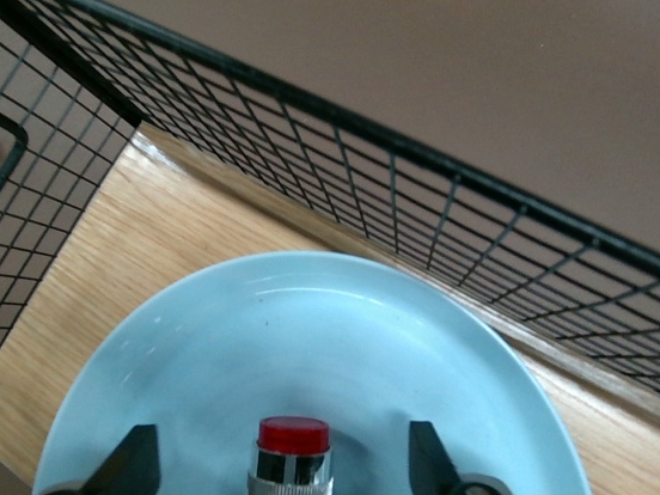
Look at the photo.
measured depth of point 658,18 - 34.3 cm
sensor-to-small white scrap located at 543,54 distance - No small white scrap visible
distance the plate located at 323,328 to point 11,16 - 14.5 cm
